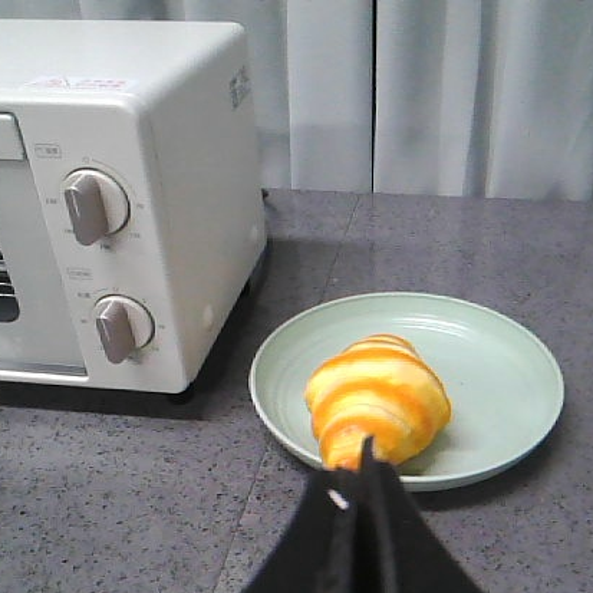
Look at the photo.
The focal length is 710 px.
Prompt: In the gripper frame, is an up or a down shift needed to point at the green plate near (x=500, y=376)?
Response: Move down.

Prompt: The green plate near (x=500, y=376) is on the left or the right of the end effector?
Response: Right, that's it.

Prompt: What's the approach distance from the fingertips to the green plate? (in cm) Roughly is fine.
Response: It's 33 centimetres.

